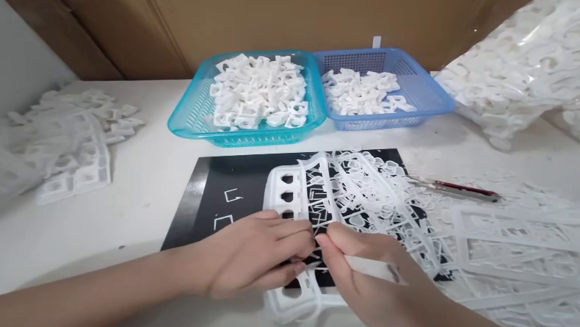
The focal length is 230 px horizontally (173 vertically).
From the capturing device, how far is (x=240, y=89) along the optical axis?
0.401 meters

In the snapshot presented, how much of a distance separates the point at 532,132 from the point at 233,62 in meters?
0.531

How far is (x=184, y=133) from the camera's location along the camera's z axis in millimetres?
306

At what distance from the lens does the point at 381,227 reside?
0.257m

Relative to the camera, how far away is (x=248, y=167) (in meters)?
0.338

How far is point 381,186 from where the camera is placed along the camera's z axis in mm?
283

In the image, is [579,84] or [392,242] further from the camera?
[579,84]

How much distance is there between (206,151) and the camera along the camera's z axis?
37.0cm

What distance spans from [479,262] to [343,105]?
1.014 ft

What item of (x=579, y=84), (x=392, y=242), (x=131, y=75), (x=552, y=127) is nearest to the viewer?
(x=392, y=242)

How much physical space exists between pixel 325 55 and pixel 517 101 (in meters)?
0.341

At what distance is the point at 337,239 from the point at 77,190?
1.174 ft

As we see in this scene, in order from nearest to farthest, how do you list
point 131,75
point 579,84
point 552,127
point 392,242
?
point 392,242 → point 579,84 → point 552,127 → point 131,75

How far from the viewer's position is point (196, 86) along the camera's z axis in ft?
1.224

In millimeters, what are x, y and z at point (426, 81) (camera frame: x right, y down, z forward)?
(232, -185, 354)

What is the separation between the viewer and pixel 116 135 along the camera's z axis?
0.398m

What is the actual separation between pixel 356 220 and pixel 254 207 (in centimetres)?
12.5

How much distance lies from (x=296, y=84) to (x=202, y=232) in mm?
334

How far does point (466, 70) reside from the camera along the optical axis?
30.0cm

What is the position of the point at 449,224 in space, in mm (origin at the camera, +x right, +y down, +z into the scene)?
(178, 91, 248)

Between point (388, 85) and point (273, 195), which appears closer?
point (273, 195)

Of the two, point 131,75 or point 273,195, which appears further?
point 131,75

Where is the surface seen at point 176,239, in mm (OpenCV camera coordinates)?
(-125, 112, 283)
